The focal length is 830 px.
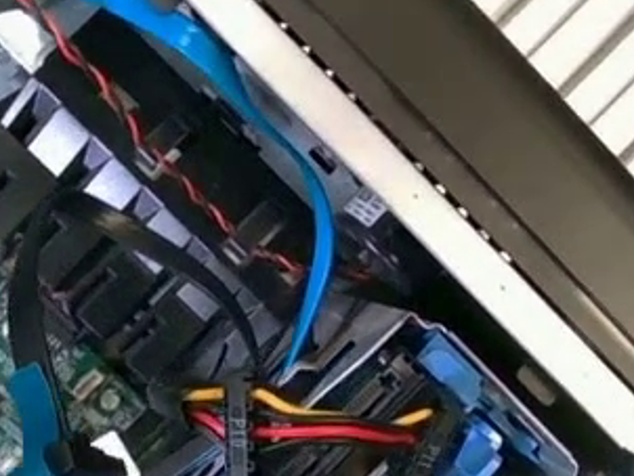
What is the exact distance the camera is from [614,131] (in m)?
0.37

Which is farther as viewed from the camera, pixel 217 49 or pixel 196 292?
pixel 196 292

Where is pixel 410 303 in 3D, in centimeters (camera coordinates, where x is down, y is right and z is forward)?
(1.8, 2.5, 22.4)

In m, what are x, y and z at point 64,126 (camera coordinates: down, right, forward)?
(-0.032, -0.074, 0.248)

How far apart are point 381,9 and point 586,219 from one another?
6.5 cm

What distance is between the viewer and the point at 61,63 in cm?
24.7

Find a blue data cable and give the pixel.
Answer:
(322, 225)

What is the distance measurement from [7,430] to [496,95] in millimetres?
237

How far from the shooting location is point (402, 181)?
0.606 ft

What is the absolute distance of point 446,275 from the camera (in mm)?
205

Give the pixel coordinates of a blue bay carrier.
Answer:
(460,443)

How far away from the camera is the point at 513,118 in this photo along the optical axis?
0.610 ft

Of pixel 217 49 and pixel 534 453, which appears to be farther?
pixel 534 453

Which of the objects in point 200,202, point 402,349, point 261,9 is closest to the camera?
point 261,9

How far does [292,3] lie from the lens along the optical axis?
18.4 cm

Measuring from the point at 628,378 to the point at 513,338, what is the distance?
28 millimetres

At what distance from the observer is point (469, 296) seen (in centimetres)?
20.0

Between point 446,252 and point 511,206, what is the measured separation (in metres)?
0.02

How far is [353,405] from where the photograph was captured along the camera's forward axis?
20.3 cm
